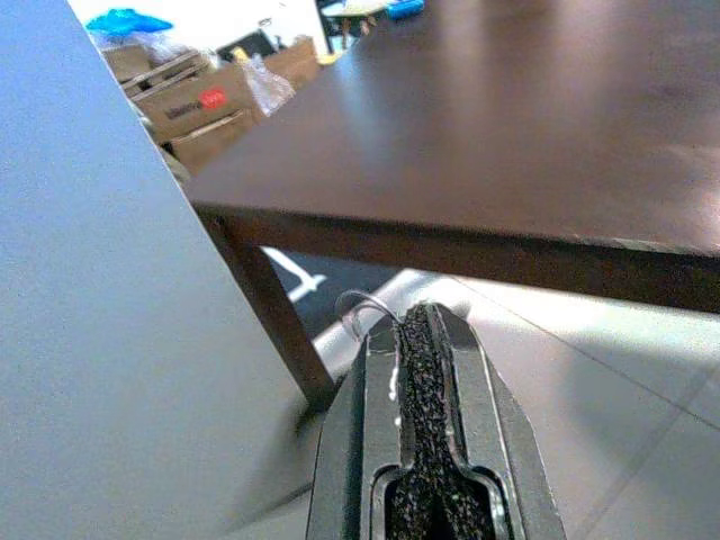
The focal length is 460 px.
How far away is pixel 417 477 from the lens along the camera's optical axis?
2.58 inches

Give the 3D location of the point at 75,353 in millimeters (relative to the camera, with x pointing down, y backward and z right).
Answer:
(59, -320, -201)

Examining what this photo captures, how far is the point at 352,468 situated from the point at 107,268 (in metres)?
0.304

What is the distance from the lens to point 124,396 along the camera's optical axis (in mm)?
355

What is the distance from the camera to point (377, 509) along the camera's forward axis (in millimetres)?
61

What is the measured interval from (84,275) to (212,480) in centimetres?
24.3

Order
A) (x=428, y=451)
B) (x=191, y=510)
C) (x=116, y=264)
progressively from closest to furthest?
(x=428, y=451) < (x=116, y=264) < (x=191, y=510)

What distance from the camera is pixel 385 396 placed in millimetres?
75

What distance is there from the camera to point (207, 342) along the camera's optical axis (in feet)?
1.272

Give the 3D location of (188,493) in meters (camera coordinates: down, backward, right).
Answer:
(0.209, -0.428, -0.163)

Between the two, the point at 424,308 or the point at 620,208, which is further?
the point at 620,208

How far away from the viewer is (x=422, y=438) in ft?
0.228

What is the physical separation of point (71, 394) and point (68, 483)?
0.077 m

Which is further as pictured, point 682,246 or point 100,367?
point 100,367

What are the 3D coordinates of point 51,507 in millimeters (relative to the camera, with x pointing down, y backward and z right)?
(180, -347, -235)

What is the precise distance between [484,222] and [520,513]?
0.930 feet

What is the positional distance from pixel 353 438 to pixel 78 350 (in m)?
0.321

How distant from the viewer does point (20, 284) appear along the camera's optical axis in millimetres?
284

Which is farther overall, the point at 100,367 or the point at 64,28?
the point at 100,367

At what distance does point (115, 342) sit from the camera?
33.5 centimetres

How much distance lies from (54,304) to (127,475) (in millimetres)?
169

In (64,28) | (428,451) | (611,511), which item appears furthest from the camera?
(611,511)

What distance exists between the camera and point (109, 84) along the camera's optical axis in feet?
0.917
